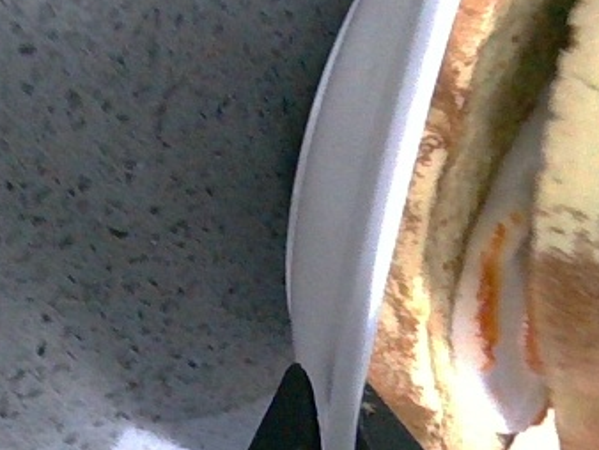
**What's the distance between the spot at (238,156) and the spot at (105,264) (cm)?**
3.2

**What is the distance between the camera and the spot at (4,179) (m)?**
0.096

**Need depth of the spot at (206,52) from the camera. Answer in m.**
0.116

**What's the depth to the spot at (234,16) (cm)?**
11.9

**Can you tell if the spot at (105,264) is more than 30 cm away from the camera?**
no

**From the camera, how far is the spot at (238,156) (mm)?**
129

